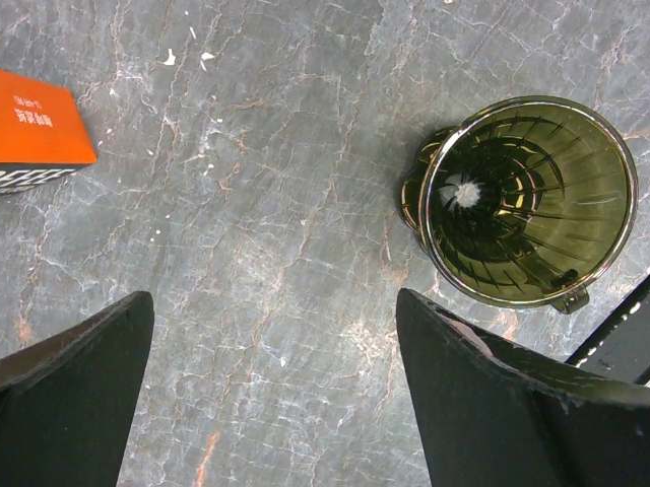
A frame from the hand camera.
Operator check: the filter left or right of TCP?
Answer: right
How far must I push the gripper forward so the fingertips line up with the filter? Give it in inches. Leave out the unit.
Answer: 4.8
